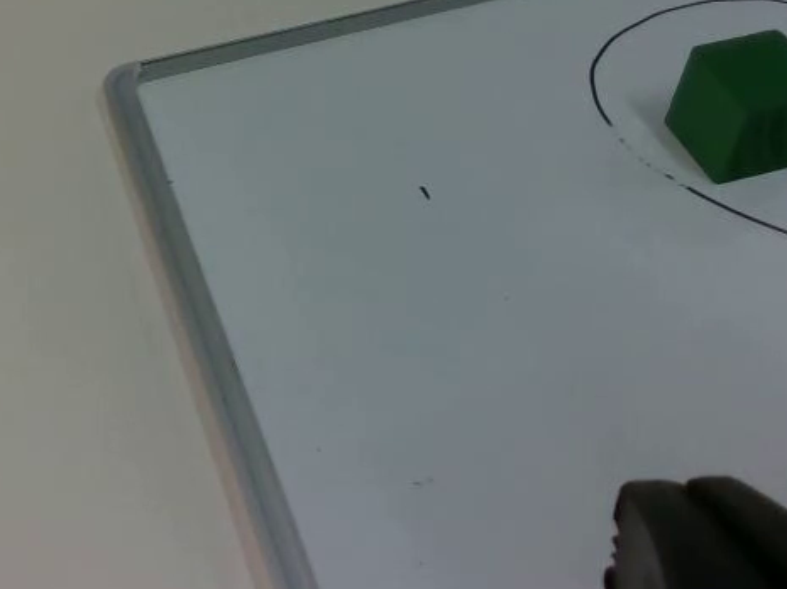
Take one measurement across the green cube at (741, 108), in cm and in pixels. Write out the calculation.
True size ~ 6.7 cm
Endpoints: (728, 41), (755, 175)
Size in pixels = sqrt((755 - 728)**2 + (175 - 41)**2) = 137 px
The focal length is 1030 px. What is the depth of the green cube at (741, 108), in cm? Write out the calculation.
Depth = focal length * true size / size in pixels = 1030 * 6.7 / 137 = 50.4 cm
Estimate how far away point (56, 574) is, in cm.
39.6
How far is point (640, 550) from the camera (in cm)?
11.0
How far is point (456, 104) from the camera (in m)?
0.565
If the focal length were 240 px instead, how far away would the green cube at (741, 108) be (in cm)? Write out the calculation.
Depth = focal length * true size / size in pixels = 240 * 6.7 / 137 = 11.7 cm
